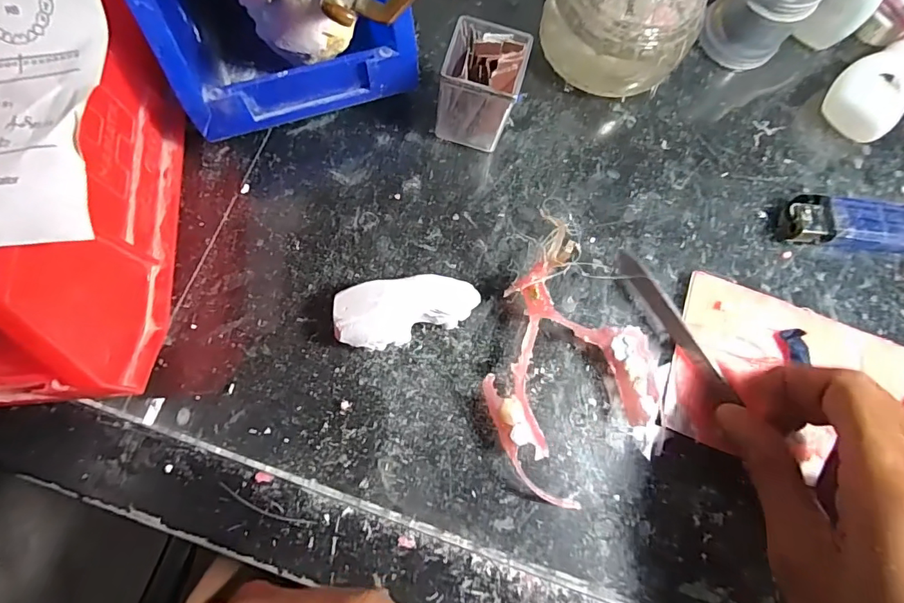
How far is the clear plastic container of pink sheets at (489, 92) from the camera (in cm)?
22.3
